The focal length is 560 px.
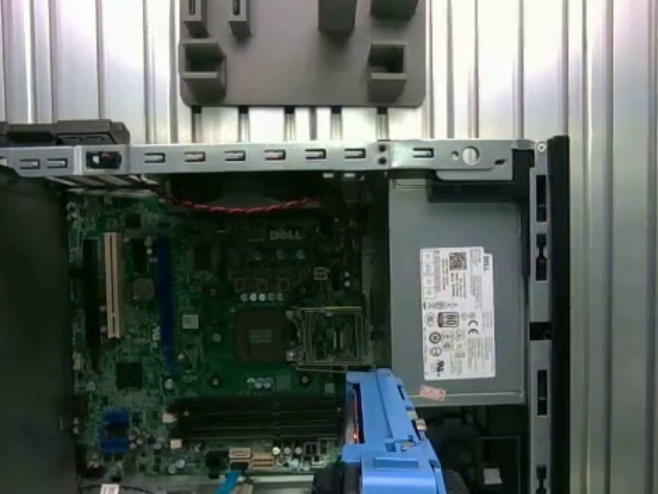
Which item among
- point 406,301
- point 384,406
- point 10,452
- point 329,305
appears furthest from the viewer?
point 329,305

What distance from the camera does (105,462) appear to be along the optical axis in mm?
460

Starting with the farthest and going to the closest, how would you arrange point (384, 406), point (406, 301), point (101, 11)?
point (101, 11) > point (406, 301) > point (384, 406)

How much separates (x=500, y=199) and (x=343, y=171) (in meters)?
0.093

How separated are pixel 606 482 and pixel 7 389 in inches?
19.21

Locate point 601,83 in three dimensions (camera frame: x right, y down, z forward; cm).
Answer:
(24.0, -14.4, 48.5)

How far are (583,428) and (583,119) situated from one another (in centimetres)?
27.6

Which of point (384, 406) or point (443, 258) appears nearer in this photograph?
point (384, 406)

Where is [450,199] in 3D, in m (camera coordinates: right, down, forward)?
(0.070, -0.027, 0.321)

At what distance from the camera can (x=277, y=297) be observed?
1.496 ft

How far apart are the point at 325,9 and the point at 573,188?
0.849 feet

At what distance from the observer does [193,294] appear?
1.515 feet

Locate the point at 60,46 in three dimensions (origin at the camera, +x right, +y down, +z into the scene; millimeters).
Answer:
(-228, -170, 487)

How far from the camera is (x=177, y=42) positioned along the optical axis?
0.487m

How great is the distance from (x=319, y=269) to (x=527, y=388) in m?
0.194

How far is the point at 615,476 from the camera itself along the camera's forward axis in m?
0.477

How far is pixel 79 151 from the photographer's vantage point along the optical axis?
310 millimetres

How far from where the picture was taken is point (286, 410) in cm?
45.6

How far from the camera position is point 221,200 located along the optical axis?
319 mm

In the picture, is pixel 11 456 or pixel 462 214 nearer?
pixel 462 214

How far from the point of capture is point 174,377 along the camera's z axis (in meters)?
0.461

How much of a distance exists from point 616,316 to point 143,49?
0.475 m
